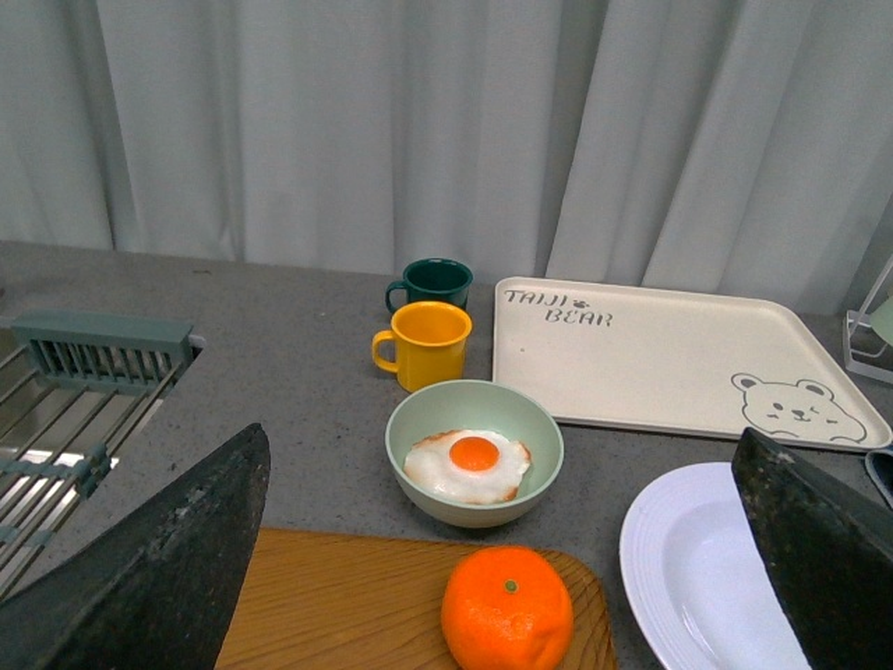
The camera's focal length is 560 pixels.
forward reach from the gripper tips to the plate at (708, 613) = 15cm.
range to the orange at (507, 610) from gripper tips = 23cm.
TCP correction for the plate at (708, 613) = 16cm right; 27cm down.
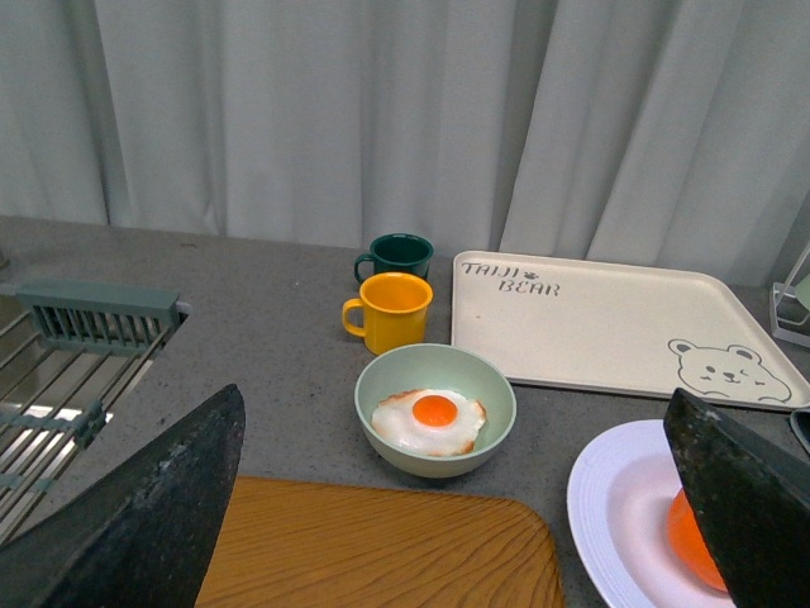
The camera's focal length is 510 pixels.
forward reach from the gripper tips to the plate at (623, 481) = 20cm.
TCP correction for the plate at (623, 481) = 17cm right; 25cm down.
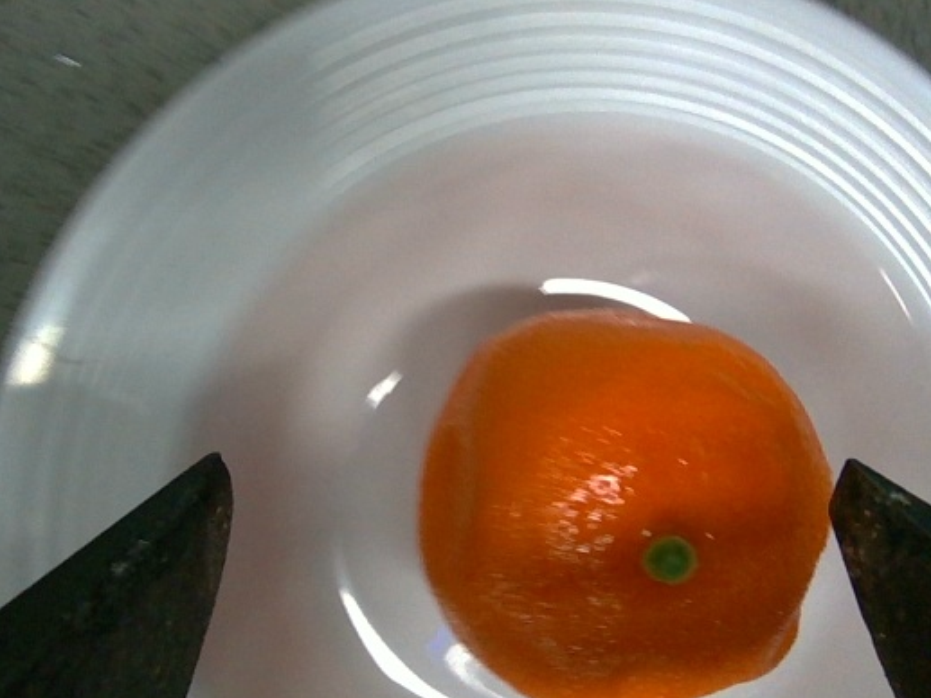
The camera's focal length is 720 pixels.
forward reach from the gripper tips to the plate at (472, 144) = 6cm.
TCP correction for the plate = 1cm left; 3cm up.
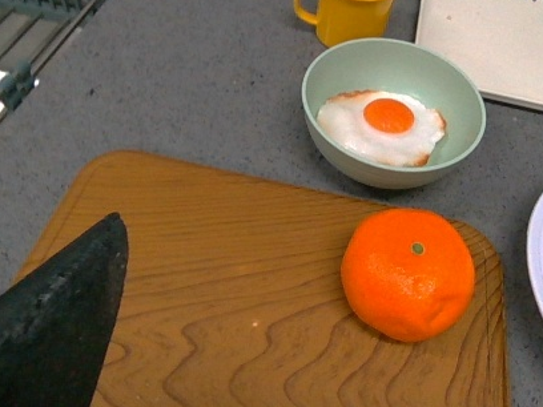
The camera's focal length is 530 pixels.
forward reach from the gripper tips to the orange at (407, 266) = 13cm.
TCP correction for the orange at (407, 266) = 5cm right; 13cm down.
